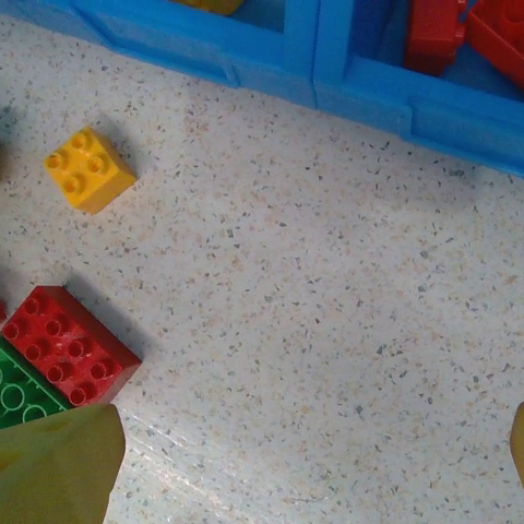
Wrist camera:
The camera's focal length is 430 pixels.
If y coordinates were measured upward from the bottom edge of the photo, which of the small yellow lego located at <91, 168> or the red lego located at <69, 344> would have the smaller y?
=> The red lego
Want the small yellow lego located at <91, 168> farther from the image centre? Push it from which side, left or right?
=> Right
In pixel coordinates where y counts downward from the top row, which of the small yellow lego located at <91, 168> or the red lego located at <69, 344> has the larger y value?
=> The red lego
